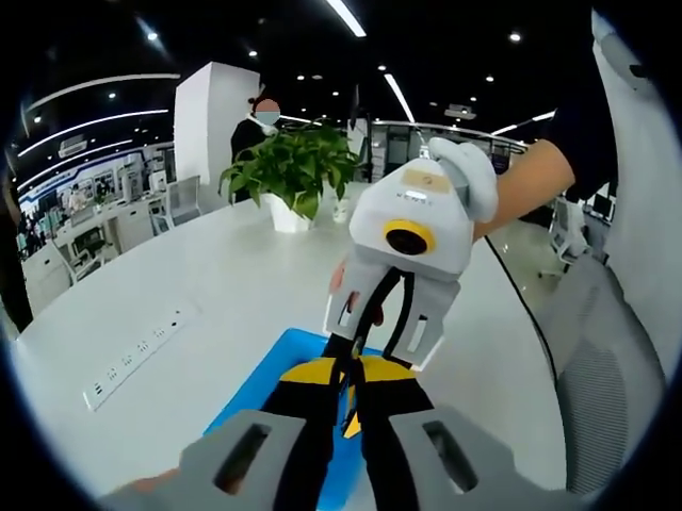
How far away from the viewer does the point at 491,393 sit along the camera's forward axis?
0.623 ft

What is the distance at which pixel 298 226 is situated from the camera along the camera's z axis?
66.6 centimetres

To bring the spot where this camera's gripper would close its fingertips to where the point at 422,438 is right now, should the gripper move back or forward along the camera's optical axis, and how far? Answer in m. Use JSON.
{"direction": "back", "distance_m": 0.073}

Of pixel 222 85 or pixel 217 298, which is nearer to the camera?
pixel 217 298

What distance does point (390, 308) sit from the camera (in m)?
0.354

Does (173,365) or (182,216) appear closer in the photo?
(173,365)

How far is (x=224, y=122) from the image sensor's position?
235.7cm

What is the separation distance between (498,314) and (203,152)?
3259mm

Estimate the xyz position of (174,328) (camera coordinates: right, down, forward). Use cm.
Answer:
(-28.1, 11.9, 27.7)

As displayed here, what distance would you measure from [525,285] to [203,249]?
103.80 inches

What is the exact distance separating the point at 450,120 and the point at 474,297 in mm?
5863

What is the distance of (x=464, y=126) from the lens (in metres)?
4.392

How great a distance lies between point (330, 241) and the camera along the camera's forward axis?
1.997ft

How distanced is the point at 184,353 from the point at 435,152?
1.210ft

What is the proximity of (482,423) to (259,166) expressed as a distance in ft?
2.193

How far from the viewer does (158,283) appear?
15.20 inches

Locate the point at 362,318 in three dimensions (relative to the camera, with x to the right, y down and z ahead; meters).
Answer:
(0.012, 0.043, 0.149)

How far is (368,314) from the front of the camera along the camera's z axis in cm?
15.1

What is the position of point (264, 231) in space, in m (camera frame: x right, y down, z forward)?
(-0.259, -0.079, 0.690)

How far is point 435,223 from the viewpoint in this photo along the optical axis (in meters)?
0.102

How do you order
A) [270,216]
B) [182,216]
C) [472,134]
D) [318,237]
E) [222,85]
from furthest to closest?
[472,134] > [222,85] > [182,216] > [270,216] > [318,237]

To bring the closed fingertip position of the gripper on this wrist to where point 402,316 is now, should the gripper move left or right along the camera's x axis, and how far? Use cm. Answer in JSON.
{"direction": "right", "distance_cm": 3.5}

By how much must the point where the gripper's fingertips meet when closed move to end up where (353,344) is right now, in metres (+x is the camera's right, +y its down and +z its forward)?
(0.002, 0.001, 0.028)

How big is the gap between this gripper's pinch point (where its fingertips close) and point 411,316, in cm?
5.1

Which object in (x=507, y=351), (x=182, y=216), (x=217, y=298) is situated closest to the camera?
(x=507, y=351)

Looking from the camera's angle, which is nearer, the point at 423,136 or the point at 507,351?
the point at 507,351

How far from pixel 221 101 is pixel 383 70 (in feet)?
8.860
